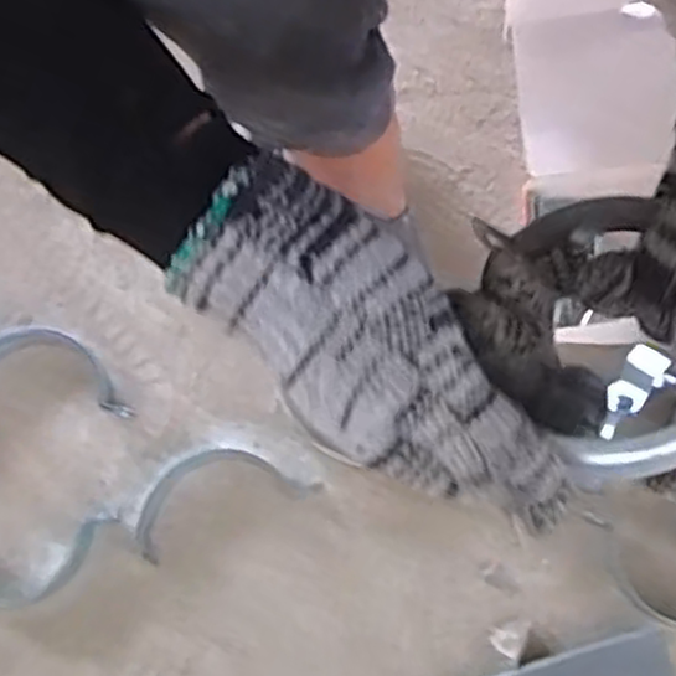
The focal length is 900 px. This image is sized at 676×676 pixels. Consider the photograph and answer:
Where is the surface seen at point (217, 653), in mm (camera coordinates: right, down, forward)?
(-72, 189, 546)

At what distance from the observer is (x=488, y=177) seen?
0.625 m

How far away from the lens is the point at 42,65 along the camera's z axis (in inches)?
11.75

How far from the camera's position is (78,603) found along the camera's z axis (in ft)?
1.850

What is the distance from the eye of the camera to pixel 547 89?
1.916 feet

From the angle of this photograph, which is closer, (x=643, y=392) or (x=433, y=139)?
(x=643, y=392)

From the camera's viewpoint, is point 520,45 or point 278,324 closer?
point 278,324

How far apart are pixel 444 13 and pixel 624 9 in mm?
145

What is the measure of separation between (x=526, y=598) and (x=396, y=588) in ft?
0.259

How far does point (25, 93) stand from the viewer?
0.299 metres

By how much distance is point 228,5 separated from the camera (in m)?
0.302

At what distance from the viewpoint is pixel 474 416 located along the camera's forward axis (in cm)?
26.7

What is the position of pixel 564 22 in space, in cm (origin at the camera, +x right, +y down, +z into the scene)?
(14.6, -20.3, 57.2)

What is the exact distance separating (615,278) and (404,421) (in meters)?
0.091

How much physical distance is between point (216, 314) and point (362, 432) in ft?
0.197

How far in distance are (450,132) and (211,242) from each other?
39.8 centimetres

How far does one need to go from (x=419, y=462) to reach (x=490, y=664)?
0.292 meters

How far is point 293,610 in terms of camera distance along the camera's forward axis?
21.74 inches

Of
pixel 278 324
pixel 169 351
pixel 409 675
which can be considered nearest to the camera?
pixel 278 324

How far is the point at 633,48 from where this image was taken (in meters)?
0.574

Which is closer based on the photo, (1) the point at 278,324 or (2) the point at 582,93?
(1) the point at 278,324

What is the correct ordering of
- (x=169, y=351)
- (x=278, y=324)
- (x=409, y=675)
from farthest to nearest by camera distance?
(x=169, y=351) → (x=409, y=675) → (x=278, y=324)

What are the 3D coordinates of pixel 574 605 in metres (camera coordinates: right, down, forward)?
(0.143, 0.162, 0.539)
